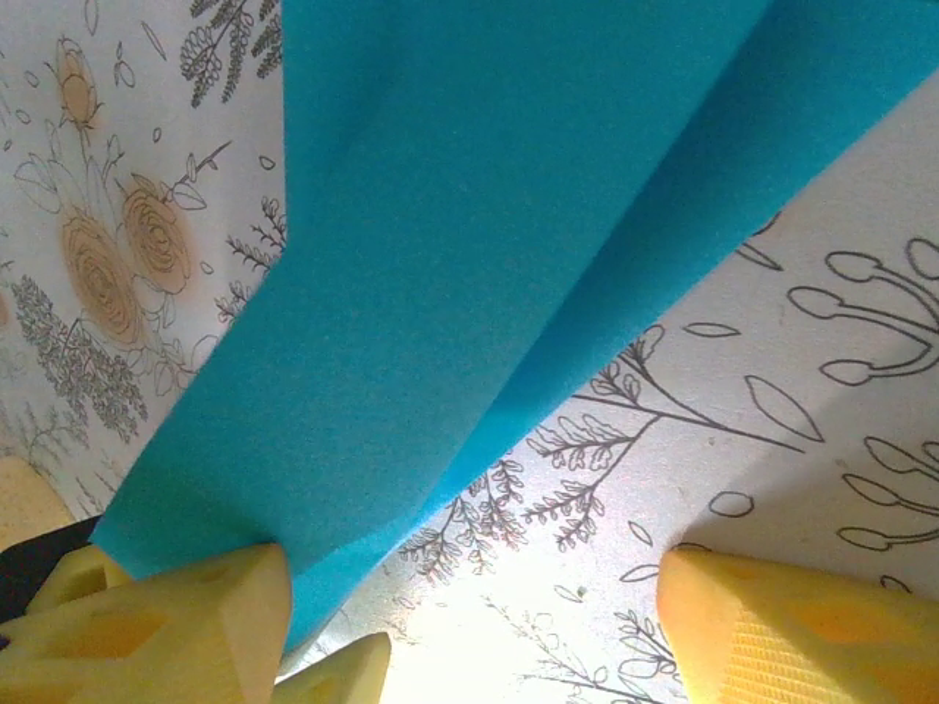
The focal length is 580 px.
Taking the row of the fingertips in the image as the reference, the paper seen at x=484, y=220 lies above it.
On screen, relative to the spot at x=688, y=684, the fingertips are higher.
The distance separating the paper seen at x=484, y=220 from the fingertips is 5.6 centimetres.
